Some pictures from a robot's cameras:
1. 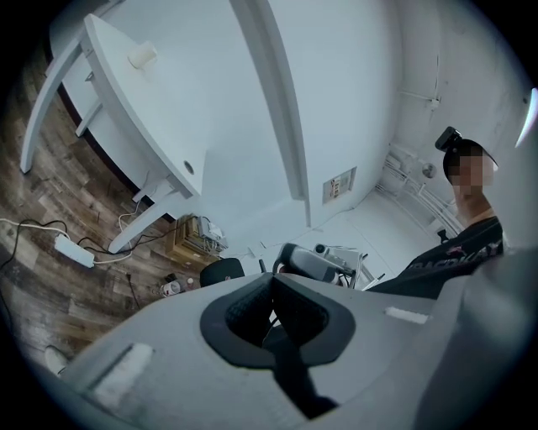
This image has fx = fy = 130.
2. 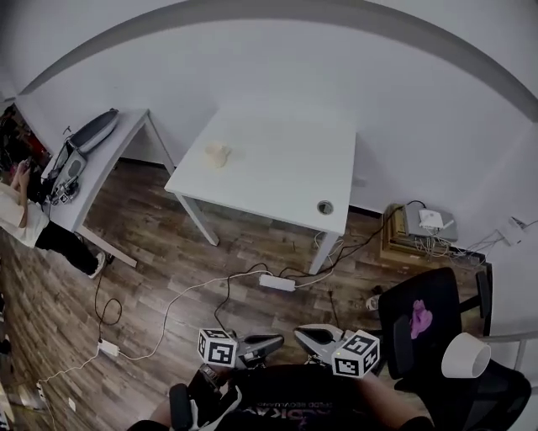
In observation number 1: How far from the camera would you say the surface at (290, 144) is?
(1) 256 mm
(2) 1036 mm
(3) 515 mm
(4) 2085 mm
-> 2
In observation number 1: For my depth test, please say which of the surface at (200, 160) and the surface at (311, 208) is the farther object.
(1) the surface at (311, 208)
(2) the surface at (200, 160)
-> 1
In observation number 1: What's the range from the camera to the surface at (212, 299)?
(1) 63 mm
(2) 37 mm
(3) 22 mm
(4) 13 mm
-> 1
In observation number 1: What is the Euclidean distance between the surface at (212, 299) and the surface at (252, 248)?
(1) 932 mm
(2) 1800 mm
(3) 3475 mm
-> 2
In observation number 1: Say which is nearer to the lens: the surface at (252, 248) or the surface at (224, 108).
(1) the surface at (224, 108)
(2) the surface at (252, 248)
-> 1
